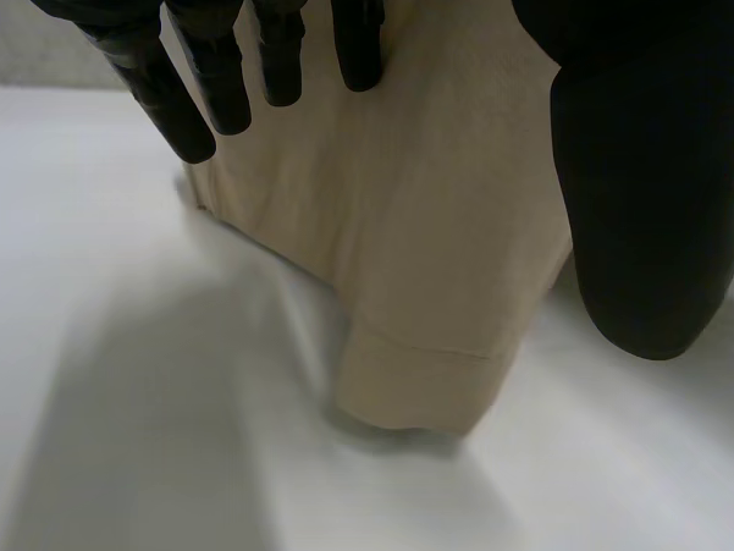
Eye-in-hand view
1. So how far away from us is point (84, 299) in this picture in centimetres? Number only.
26.7
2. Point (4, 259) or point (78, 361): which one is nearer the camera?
point (78, 361)
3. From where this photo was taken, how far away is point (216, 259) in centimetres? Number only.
31.2
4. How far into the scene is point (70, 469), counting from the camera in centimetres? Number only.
19.0
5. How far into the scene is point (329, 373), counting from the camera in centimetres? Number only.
24.7
